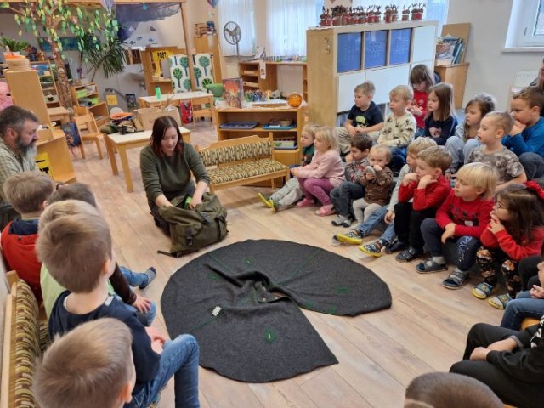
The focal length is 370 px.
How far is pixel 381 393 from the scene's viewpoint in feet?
5.75

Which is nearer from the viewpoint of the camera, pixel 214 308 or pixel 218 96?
pixel 214 308

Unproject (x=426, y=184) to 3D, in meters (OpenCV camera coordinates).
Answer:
(1.08, -0.13, 2.62)

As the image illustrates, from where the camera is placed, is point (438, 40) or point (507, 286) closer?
point (507, 286)

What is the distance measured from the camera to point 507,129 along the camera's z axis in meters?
2.52

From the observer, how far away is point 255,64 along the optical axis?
774 cm

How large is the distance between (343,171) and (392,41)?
6.02 ft

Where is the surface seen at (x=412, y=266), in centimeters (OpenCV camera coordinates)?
(102, 45, 273)

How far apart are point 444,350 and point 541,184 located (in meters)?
1.28

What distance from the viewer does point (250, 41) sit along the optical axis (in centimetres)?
808

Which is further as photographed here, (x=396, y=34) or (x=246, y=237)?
(x=396, y=34)

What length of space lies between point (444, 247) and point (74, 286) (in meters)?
2.39

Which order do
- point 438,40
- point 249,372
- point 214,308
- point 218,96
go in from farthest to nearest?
point 218,96
point 438,40
point 214,308
point 249,372

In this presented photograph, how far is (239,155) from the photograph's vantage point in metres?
4.09

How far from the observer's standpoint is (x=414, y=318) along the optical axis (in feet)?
7.26

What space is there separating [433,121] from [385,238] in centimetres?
128

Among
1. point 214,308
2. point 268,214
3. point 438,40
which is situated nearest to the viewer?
point 214,308

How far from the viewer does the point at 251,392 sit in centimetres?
182

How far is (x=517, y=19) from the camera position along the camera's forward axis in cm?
476

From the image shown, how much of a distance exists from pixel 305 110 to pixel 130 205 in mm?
2213

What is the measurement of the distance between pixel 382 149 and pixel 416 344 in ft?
5.39

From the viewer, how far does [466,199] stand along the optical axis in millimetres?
2410

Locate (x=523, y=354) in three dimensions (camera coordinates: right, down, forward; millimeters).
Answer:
(867, 518, 1293)
